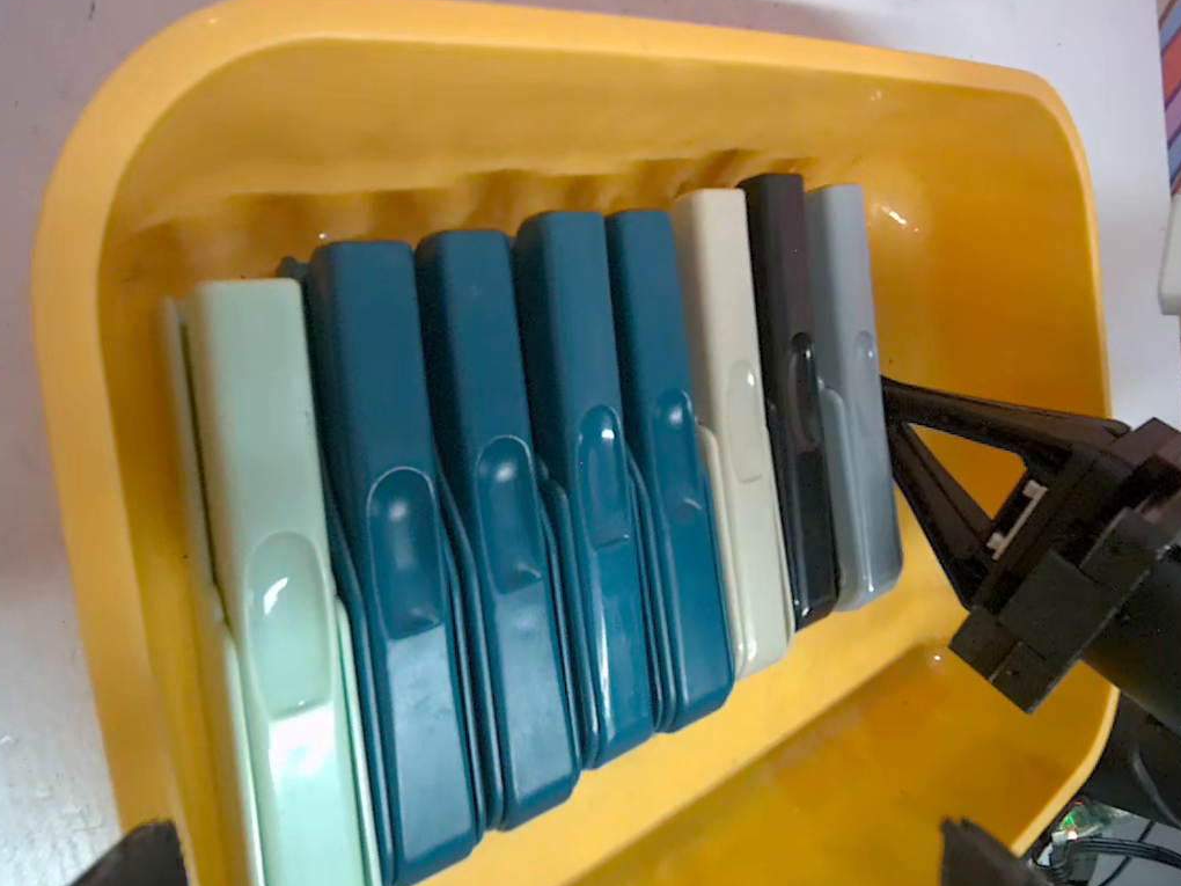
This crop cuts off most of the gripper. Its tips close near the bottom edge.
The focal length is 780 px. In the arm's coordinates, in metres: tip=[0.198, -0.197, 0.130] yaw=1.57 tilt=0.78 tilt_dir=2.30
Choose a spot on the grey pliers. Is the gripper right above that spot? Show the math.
Grey pliers: pixel (852, 397)
Where the gripper would land: (315, 703)
Offset right in the image ≈ 0.183 m
Offset up in the image ≈ 0.065 m
Image right, in the arm's axes = (cos(yaw), sin(yaw)) = (cos(1.57), sin(1.57)) = (0.001, 1.000)
Image up, in the arm's axes = (-sin(yaw), cos(yaw)) = (-1.000, 0.001)
Move = offset right × image right + offset up × image up = 0.183 × (0.001, 1.000) + 0.065 × (-1.000, 0.001) = (-0.065, 0.183) m
New position = tip + move = (0.198, -0.197) + (-0.065, 0.183) = (0.133, -0.014) m
Distance to move = √((-0.065)² + 0.183²) = 0.194 m
Lined up (within 0.02 m)? 0.194 ≥ 0.02, so no
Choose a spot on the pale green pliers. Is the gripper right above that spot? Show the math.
Pale green pliers: pixel (277, 591)
Where the gripper would land: (315, 703)
Offset right in the image ≈ -0.008 m
Offset up in the image ≈ 0.022 m
Image right, in the arm's axes = (cos(yaw), sin(yaw)) = (cos(1.57), sin(1.57)) = (0.001, 1.000)
Image up, in the arm's axes = (-sin(yaw), cos(yaw)) = (-1.000, 0.001)
Move = offset right × image right + offset up × image up = -0.008 × (0.001, 1.000) + 0.022 × (-1.000, 0.001) = (-0.022, -0.008) m
New position = tip + move = (0.198, -0.197) + (-0.022, -0.008) = (0.176, -0.205) m
Distance to move = √((-0.022)² + (-0.008)²) = 0.023 m
Lined up (within 0.02 m)? 0.023 ≥ 0.02, so no
